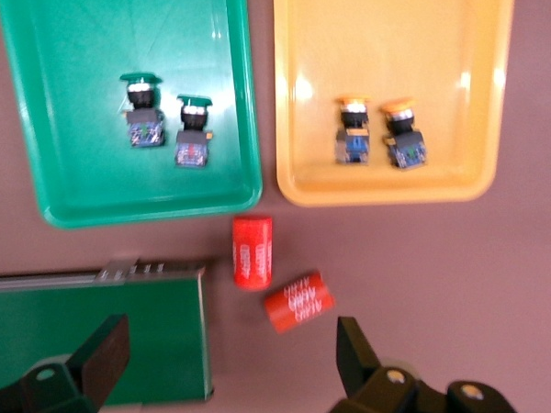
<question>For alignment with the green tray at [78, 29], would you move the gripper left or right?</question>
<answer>The side of the gripper that the green tray at [78, 29] is on is the left.</answer>
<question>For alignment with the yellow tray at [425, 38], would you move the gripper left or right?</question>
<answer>The side of the gripper that the yellow tray at [425, 38] is on is the right.</answer>
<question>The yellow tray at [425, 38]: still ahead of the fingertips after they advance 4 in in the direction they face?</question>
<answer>yes</answer>
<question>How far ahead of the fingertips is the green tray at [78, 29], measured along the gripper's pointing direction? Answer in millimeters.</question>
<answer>To be level with the green tray at [78, 29], the gripper must still advance 252 mm.</answer>
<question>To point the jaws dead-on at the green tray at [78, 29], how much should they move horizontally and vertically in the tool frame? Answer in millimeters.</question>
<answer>The sideways and vertical offset from the gripper's axis to the green tray at [78, 29] is 186 mm left and 215 mm up.</answer>
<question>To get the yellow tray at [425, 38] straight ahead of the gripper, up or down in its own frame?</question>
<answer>To aim directly at the yellow tray at [425, 38], the end effector must shift, in its own frame, up.</answer>
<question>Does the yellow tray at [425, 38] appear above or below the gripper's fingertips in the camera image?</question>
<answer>The yellow tray at [425, 38] appears above the gripper's fingertips in the camera image.</answer>
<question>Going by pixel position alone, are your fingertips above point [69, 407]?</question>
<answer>Yes.</answer>
